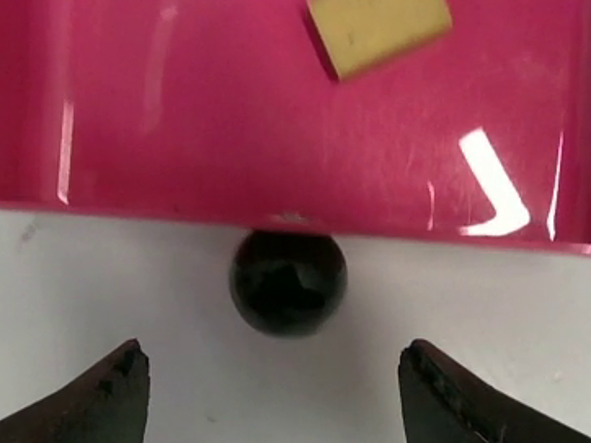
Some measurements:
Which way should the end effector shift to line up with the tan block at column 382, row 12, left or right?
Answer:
Right for the tan block at column 382, row 12.
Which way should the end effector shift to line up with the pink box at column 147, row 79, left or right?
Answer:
Left for the pink box at column 147, row 79.
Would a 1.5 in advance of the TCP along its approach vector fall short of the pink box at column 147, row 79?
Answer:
Yes
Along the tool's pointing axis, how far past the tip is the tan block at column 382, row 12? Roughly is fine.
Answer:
Roughly 0.07 m ahead of the tips.
